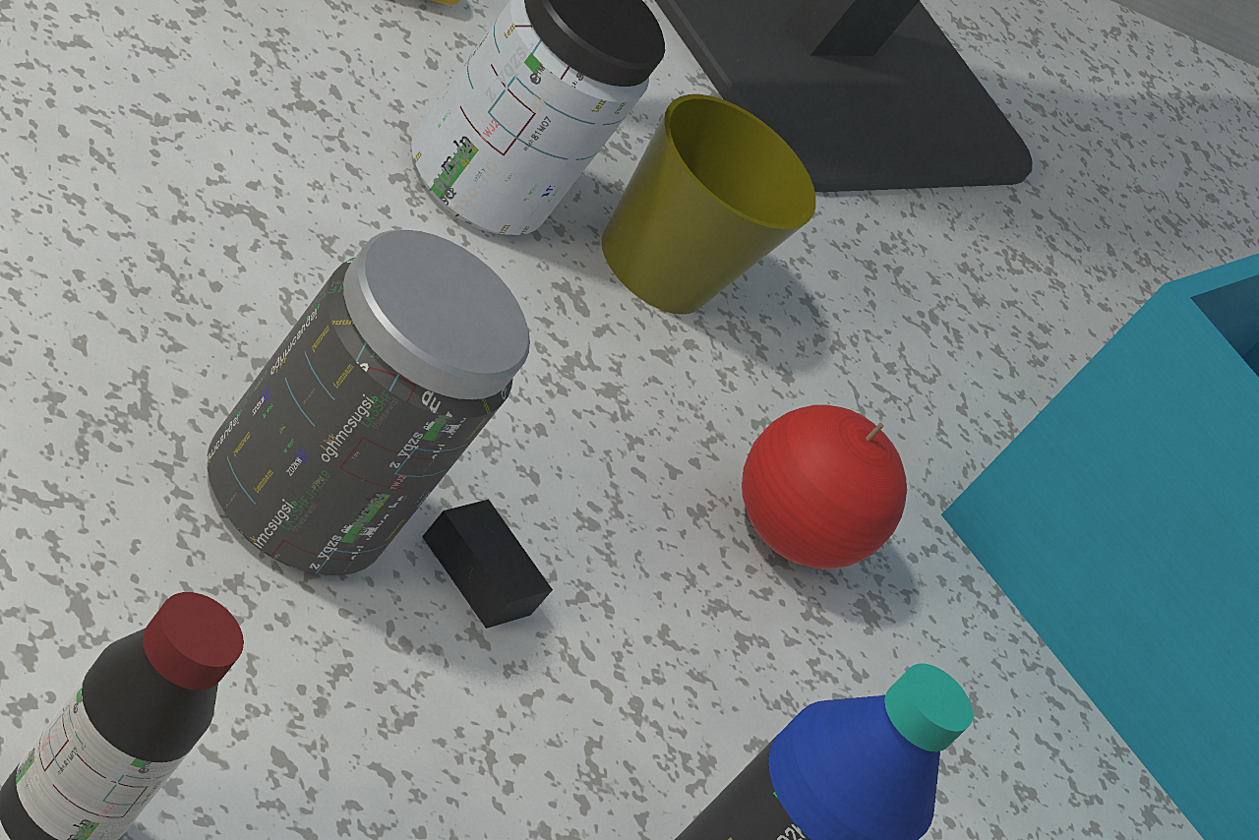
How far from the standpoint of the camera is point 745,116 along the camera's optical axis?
59.22 inches

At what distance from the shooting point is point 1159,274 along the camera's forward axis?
1798 mm

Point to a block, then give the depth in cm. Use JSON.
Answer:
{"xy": [487, 563], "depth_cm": 127.6}

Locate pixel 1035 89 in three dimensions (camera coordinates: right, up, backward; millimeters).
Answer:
(240, 195, -1865)

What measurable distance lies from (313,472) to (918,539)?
390mm

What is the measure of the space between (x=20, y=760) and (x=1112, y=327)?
0.810 metres

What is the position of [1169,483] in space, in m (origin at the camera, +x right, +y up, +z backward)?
(0.245, -0.029, -1.435)

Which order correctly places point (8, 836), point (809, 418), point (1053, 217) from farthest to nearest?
point (1053, 217), point (809, 418), point (8, 836)

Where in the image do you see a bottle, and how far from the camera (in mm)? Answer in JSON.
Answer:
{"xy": [847, 768], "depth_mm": 1145}

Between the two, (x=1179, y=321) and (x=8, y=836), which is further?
(x=1179, y=321)

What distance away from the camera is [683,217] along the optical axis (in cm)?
145.3

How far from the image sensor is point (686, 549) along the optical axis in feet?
4.543

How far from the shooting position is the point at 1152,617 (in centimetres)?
145.4

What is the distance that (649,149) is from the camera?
4.821 feet

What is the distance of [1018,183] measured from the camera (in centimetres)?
177.2

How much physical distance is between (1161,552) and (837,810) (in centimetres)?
35.3

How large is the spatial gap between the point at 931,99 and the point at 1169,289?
0.373 meters

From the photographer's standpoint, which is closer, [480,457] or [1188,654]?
[480,457]

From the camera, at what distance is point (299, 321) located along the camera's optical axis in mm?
1206
